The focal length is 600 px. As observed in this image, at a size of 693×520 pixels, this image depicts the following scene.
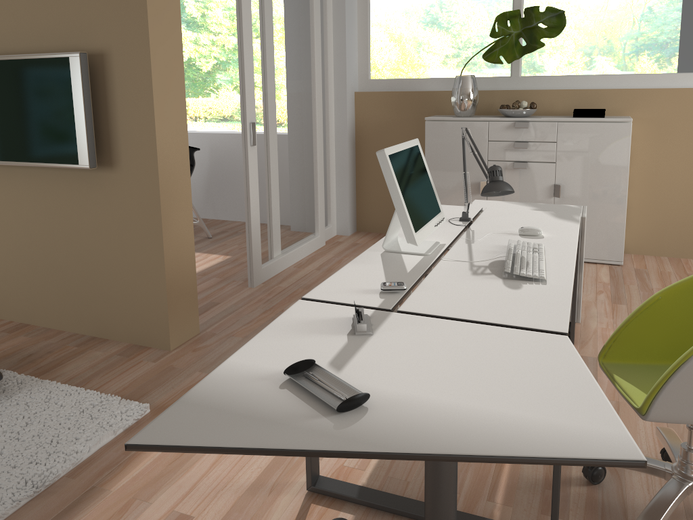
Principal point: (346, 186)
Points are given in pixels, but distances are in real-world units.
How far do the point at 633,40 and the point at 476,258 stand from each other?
3.19 meters

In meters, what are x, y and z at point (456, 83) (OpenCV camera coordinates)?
(0.88, -0.82, 4.76)

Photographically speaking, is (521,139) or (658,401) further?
(521,139)

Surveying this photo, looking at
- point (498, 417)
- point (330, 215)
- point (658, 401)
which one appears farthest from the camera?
point (330, 215)

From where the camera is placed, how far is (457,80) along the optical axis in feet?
15.6

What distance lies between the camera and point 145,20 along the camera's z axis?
2851mm

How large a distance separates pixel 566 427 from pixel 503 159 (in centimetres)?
364

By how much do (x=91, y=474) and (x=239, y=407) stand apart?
125cm

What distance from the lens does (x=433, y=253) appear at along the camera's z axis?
237cm

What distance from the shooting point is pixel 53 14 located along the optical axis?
10.0 feet

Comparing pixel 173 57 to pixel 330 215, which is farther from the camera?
pixel 330 215

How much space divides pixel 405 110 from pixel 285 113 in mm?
1300

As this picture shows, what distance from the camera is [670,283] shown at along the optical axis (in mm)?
4053

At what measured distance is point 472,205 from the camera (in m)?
3.39

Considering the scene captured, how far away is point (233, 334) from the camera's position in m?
3.33

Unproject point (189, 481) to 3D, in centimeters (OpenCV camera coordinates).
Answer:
(-55, 103, 209)

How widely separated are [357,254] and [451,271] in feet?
9.01

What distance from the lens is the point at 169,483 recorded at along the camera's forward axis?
6.81ft

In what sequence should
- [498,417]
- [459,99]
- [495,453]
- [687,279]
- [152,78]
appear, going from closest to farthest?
[495,453] < [498,417] < [687,279] < [152,78] < [459,99]

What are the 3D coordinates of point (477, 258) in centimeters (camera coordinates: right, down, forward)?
(50, 28, 229)

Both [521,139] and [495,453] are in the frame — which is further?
[521,139]

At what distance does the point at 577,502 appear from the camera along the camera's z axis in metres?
1.96

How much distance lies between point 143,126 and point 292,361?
1877mm
